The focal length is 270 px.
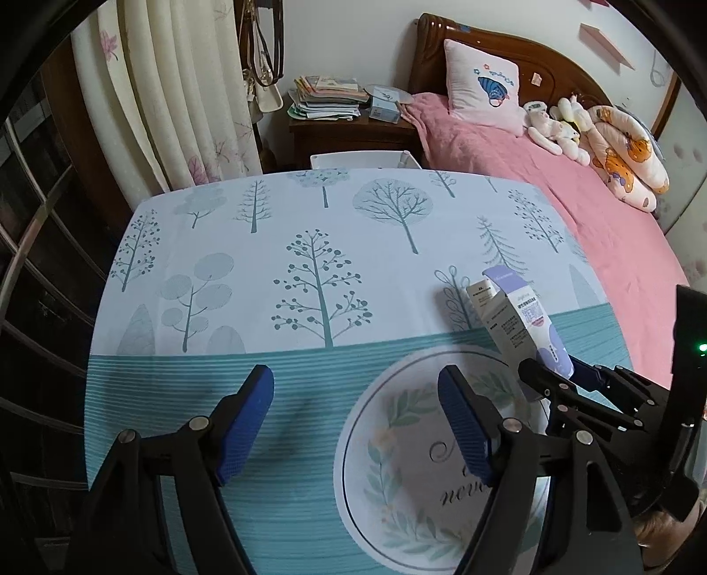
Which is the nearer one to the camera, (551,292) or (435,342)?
(435,342)

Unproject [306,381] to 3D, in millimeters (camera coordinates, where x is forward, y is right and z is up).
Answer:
(198, -35, -62)

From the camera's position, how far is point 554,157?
800 mm

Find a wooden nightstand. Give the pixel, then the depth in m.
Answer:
(349, 128), 0.795 m

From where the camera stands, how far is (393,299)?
0.24 m

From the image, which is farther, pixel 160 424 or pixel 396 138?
pixel 396 138

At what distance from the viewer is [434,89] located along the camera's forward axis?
86.1cm

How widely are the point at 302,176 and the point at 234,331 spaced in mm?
217

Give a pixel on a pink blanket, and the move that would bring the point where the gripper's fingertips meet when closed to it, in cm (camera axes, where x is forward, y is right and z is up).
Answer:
[575,199], offset (50.8, 74.8, 36.8)

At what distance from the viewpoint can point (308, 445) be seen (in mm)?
174

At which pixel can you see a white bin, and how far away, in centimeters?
[363,159], 79.7 centimeters

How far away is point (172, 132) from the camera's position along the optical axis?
332 mm

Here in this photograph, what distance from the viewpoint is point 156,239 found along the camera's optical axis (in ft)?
0.84

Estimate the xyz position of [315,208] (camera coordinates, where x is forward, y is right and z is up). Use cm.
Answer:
(29.0, -4.1, 10.1)

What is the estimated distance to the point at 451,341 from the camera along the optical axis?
0.22 meters

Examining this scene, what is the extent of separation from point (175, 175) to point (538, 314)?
59.0 centimetres

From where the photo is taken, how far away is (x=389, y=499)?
6.15 inches

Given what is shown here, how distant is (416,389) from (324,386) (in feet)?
0.23

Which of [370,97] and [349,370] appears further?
[370,97]

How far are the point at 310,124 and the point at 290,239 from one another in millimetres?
726
